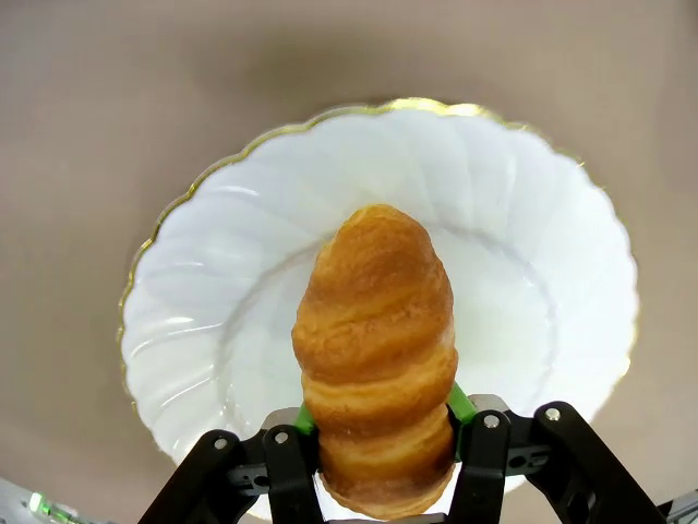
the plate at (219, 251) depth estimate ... 0.118 m
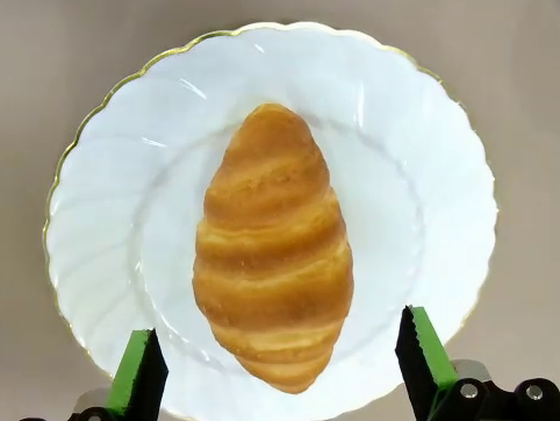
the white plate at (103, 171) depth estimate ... 0.166 m
